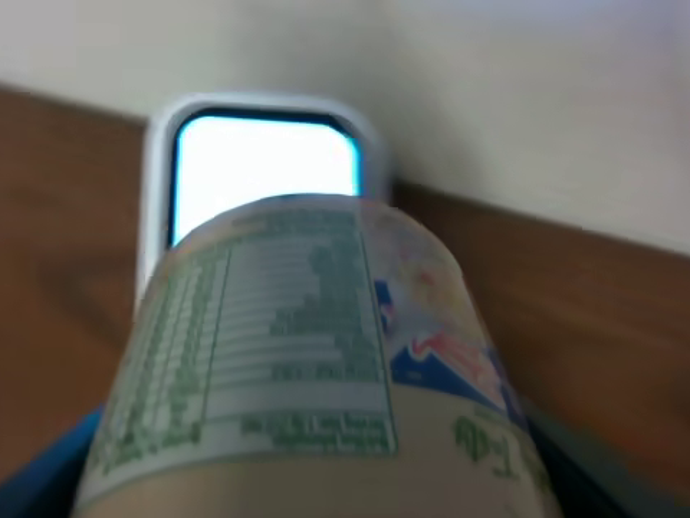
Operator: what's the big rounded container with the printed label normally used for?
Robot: holding a packaged product
Operator: How far away from the viewer does point [559, 123] sit? (Unit: inches) Round it. Don't use digits.
Robot: Eleven inches.
Operator: Any idea how far the pale green-labelled cylindrical bottle at pixel [306, 359] is from point [101, 184]? (Unit: inches) Round it. Don't use digits.
Robot: Nine inches.
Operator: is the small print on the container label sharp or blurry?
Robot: blurry
Operator: closer one? point [117, 307] / the pale green-labelled cylindrical bottle at pixel [306, 359]
Robot: The pale green-labelled cylindrical bottle at pixel [306, 359].
Operator: Let me know the depth of point [676, 363]. (Unit: inches) Round it. Don't use digits.
Robot: Eleven inches.
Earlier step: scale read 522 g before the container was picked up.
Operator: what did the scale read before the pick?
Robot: 522 g
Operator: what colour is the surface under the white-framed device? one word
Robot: brown
